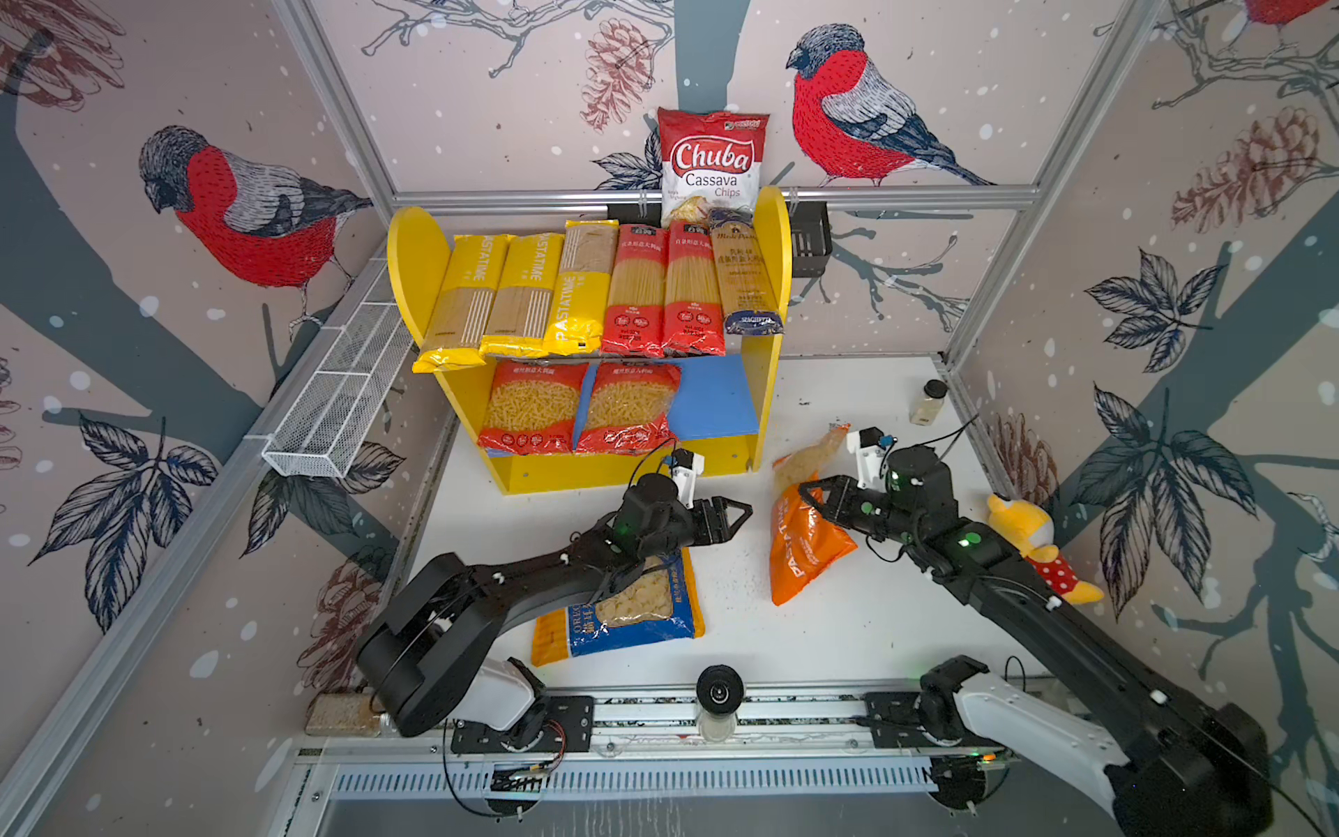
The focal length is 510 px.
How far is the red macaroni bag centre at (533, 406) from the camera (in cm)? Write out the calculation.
Real size ~ 17.0 cm
Edges: (487, 400), (579, 413)
Size in the image = sqrt((579 - 487)**2 + (413 - 400)**2) = 93 px
Distance from the camera = focal length * real size / size in the image = 510 * 17.0 / 93 = 93.2 cm
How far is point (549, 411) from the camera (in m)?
0.907
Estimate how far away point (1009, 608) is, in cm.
51.1
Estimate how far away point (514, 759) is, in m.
0.726
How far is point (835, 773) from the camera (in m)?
0.710
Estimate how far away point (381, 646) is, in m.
0.446
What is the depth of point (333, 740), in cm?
74.0
